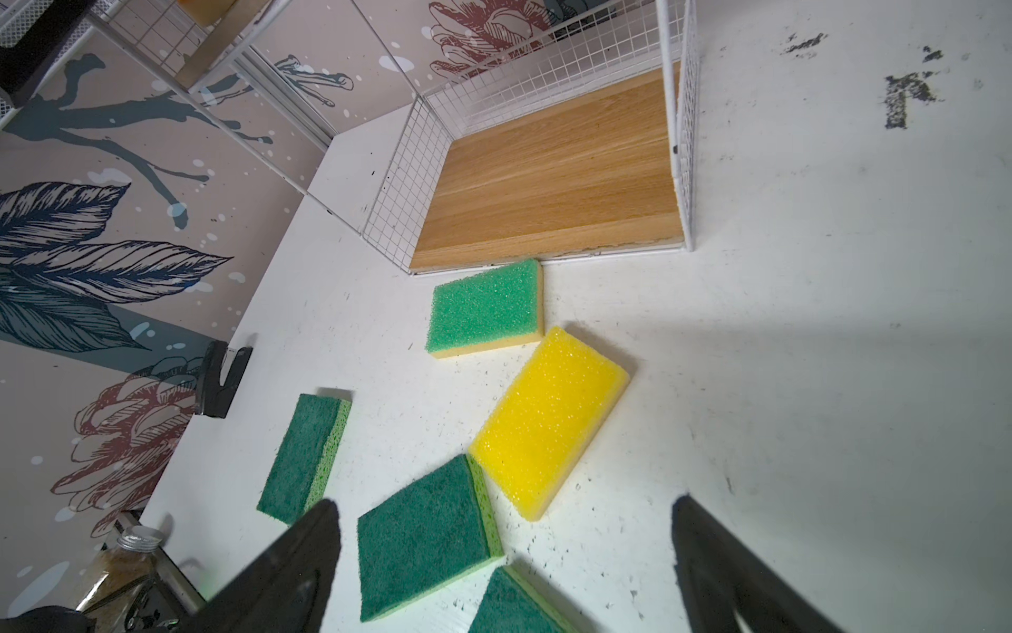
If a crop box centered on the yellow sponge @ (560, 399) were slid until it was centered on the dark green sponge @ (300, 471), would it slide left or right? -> left
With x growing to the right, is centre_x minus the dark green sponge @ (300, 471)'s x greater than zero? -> yes
